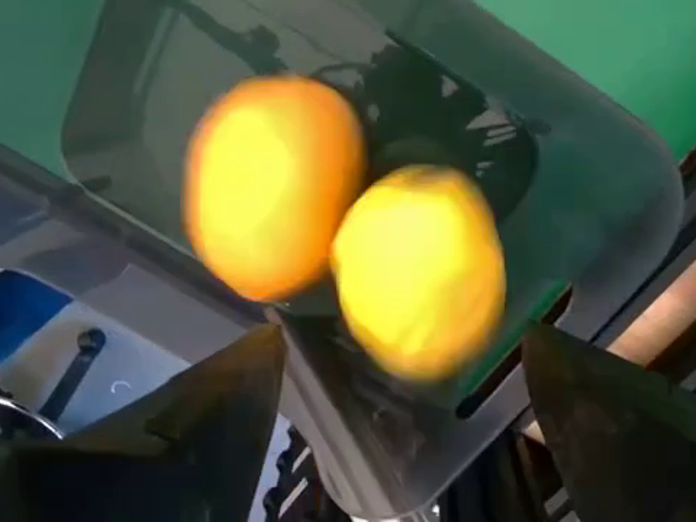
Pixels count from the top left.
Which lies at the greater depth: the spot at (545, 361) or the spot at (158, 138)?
The spot at (158, 138).
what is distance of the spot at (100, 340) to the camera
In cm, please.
119.8 cm.
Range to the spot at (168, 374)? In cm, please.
123.9 cm.
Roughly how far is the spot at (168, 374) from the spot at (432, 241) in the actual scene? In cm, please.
125.7 cm.
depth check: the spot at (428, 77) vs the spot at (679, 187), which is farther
The spot at (428, 77).
